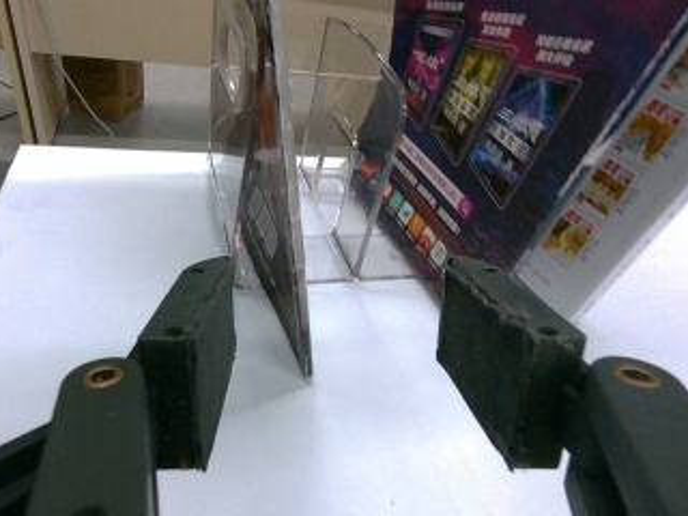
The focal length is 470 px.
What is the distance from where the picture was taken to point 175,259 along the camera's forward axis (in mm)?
284

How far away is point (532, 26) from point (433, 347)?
17.9cm

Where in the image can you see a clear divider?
[373, 162]

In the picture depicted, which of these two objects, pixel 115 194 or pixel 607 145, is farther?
pixel 115 194

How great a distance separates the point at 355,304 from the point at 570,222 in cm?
14.8

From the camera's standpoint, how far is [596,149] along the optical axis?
21.7 cm

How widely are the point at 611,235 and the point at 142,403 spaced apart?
0.30 m

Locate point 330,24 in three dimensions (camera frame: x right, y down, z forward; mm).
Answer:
(-11, -167, 333)

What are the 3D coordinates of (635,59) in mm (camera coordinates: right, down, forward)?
(118, -81, 201)

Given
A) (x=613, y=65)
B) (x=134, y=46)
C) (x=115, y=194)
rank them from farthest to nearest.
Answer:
(x=134, y=46) > (x=115, y=194) > (x=613, y=65)

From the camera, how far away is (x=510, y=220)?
25.8cm

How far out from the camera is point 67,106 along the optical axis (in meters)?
1.63

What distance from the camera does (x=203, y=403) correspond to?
74 mm

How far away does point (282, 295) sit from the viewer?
24.3 cm

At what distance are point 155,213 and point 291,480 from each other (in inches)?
8.09

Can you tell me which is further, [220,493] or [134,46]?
[134,46]

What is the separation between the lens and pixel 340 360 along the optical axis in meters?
0.26

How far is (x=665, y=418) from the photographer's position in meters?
0.06
